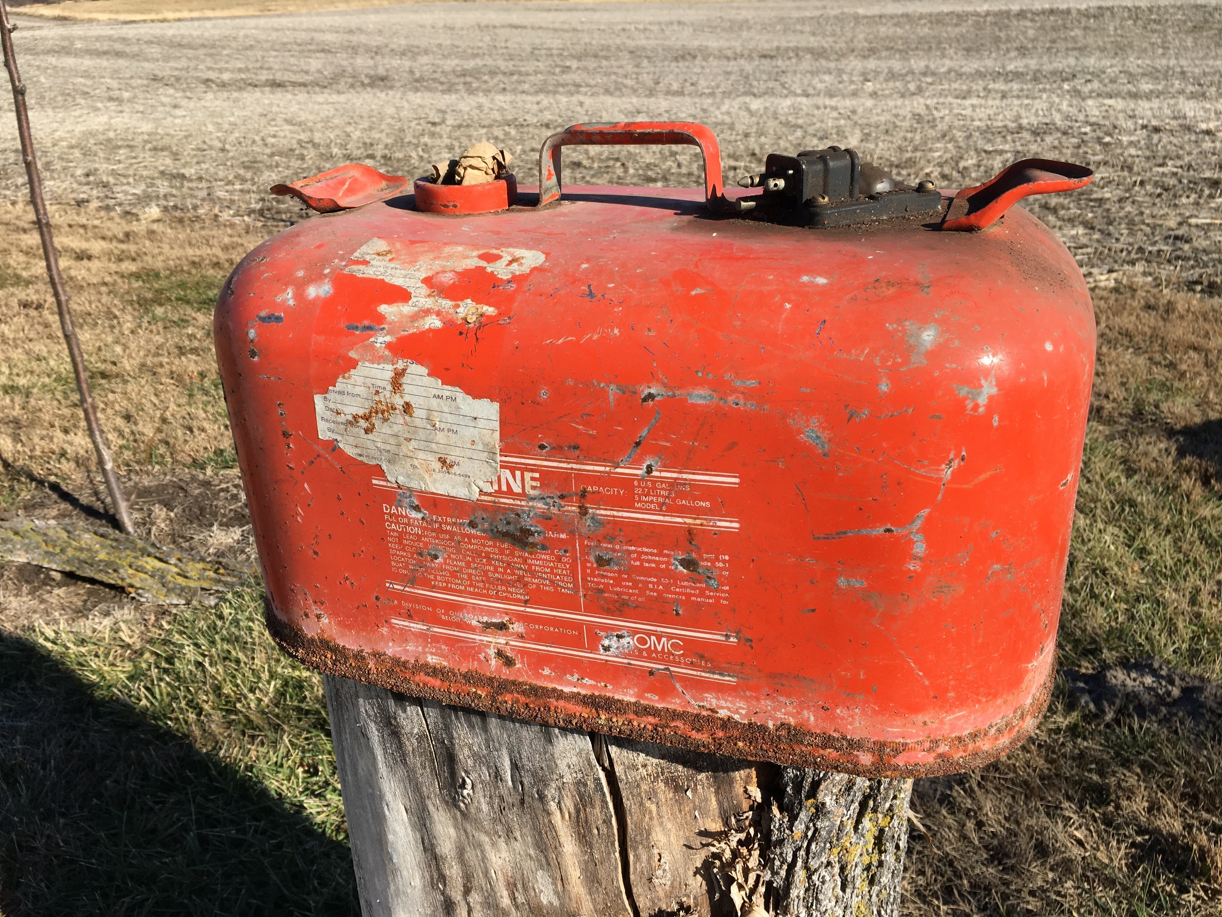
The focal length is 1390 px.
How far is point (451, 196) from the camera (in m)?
0.921
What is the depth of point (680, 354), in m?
0.746
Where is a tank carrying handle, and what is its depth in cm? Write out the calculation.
Location: (639, 138)
Opposite edges: (542, 148), (720, 160)
Size in the image = √((720 - 542)² + (160 - 148)²) = 178 px
True size ≈ 11.3 cm
Distance from the camera = focal length · true size / size in the image = 1390 · 11.3 / 178 = 88.2 cm
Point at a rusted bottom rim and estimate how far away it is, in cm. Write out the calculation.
Location: (667, 721)
Opposite edges: (276, 642), (1016, 746)
Size in the image = √((1016 - 276)² + (746 - 642)²) = 747 px
True size ≈ 44.3 cm
Distance from the camera = focal length · true size / size in the image = 1390 · 44.3 / 747 = 82.4 cm
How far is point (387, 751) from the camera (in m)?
0.946
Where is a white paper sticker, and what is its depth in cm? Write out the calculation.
Location: (414, 428)
Opposite edges: (314, 396), (498, 462)
Size in the image = √((498 - 314)² + (462 - 396)²) = 195 px
True size ≈ 11.2 cm
Distance from the camera = focal length · true size / size in the image = 1390 · 11.2 / 195 = 79.8 cm
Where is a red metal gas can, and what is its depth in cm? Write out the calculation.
Location: (673, 448)
Opposite edges: (227, 399), (1071, 490)
Size in the image = √((1071 - 227)² + (490 - 399)²) = 849 px
True size ≈ 48.2 cm
Distance from the camera = focal length · true size / size in the image = 1390 · 48.2 / 849 = 78.9 cm
